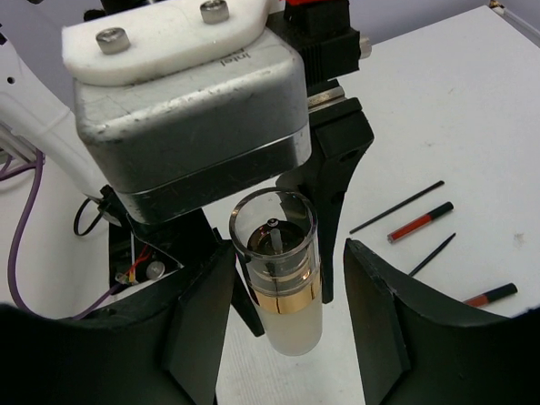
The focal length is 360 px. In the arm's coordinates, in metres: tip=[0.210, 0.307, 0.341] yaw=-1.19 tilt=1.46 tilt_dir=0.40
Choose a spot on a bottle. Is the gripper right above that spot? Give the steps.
Bottle: pixel (284, 293)
Spot straight below the gripper: (287, 246)
Gap right in the image ≈ -0.004 m
Gap up in the image ≈ -0.017 m
Image right, in the arm's axes = (cos(yaw), sin(yaw)) = (cos(-1.19), sin(-1.19)) = (0.372, -0.928)
Image up, in the arm's axes = (-sin(yaw), cos(yaw)) = (0.928, 0.372)
Move = gap right × image right + gap up × image up = -0.004 × (0.372, -0.928) + (-0.017) × (0.928, 0.372) = (-0.017, -0.003) m
Goal = tip + move = (0.210, 0.307) + (-0.017, -0.003) = (0.193, 0.304) m
Distance to move = √((-0.017)² + (-0.003)²) = 0.017 m
Lined up (within 0.02 m)? 0.017 < 0.02, so yes
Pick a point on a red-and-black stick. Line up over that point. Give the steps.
Red-and-black stick: pixel (420, 222)
Spot straight below the gripper: (287, 246)
Gap right in the image ≈ 0.128 m
Gap up in the image ≈ 0.185 m
Image right, in the arm's axes = (cos(yaw), sin(yaw)) = (cos(-1.19), sin(-1.19)) = (0.372, -0.928)
Image up, in the arm's axes = (-sin(yaw), cos(yaw)) = (0.928, 0.372)
Move = gap right × image right + gap up × image up = 0.128 × (0.372, -0.928) + 0.185 × (0.928, 0.372) = (0.219, -0.050) m
Goal = tip + move = (0.210, 0.307) + (0.219, -0.050) = (0.429, 0.257) m
Distance to move = √(0.219² + (-0.050)²) = 0.225 m
Lined up before the move (within 0.02 m)? 0.225 ≥ 0.02, so no
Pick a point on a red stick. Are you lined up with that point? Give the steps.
Red stick: pixel (491, 295)
Spot straight below the gripper: (287, 246)
Gap right in the image ≈ 0.190 m
Gap up in the image ≈ 0.078 m (measured parallel to the ground, though from here the point appears below the landing spot)
Image right, in the arm's axes = (cos(yaw), sin(yaw)) = (cos(-1.19), sin(-1.19)) = (0.372, -0.928)
Image up, in the arm's axes = (-sin(yaw), cos(yaw)) = (0.928, 0.372)
Move = gap right × image right + gap up × image up = 0.190 × (0.372, -0.928) + 0.078 × (0.928, 0.372) = (0.143, -0.147) m
Goal = tip + move = (0.210, 0.307) + (0.143, -0.147) = (0.353, 0.160) m
Distance to move = √(0.143² + (-0.147)²) = 0.205 m
Lined up (within 0.02 m)? 0.205 ≥ 0.02, so no
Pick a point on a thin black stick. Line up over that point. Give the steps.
Thin black stick: pixel (397, 207)
Spot straight below the gripper: (287, 246)
Gap right in the image ≈ 0.102 m
Gap up in the image ≈ 0.218 m
Image right, in the arm's axes = (cos(yaw), sin(yaw)) = (cos(-1.19), sin(-1.19)) = (0.372, -0.928)
Image up, in the arm's axes = (-sin(yaw), cos(yaw)) = (0.928, 0.372)
Move = gap right × image right + gap up × image up = 0.102 × (0.372, -0.928) + 0.218 × (0.928, 0.372) = (0.240, -0.014) m
Goal = tip + move = (0.210, 0.307) + (0.240, -0.014) = (0.450, 0.293) m
Distance to move = √(0.240² + (-0.014)²) = 0.240 m
Lined up before the move (within 0.02 m)? 0.240 ≥ 0.02, so no
